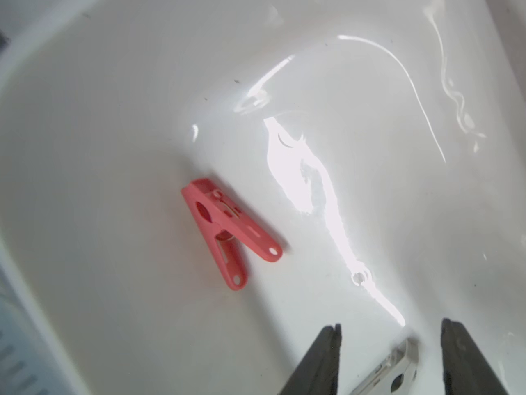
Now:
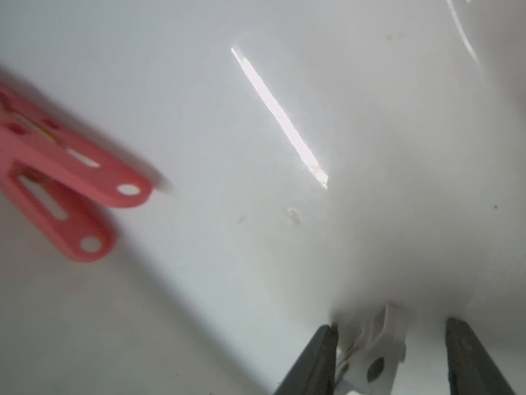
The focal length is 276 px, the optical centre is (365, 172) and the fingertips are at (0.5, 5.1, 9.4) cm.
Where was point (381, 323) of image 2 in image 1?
[403, 353]
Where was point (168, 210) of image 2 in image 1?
[288, 265]
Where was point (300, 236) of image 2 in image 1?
[360, 290]
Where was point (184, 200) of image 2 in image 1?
[298, 260]
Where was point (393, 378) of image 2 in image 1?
[408, 391]
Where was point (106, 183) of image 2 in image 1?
[264, 246]
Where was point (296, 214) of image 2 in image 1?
[361, 275]
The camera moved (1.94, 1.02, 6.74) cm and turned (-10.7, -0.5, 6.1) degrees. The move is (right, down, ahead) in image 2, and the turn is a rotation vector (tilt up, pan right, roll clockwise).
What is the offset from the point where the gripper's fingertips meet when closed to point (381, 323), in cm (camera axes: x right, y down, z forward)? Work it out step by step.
In image 1: (403, 353)
Lens distortion: small, but non-square pixels can throw off triangulation
Depth by eye ≈ 9.5 cm
Right of the camera ≈ 0.5 cm
Down from the camera ≈ 4.9 cm
From the fingertips = (right, down, depth) - fingertips = (0.5, 4.9, 9.5) - (0.5, 5.1, 9.4) = (0.0, -0.2, 0.1) cm
Between the fingers? yes
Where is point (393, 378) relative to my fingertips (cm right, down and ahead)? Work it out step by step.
In image 1: (408, 391)
Lens distortion: small, but non-square pixels can throw off triangulation
Depth by eye ≈ 9.2 cm
Right of the camera ≈ 0.9 cm
Down from the camera ≈ 6.4 cm
From the fingertips = (right, down, depth) - fingertips = (0.9, 6.4, 9.2) - (0.5, 5.1, 9.4) = (0.4, 1.3, -0.2) cm
Between the fingers? maybe
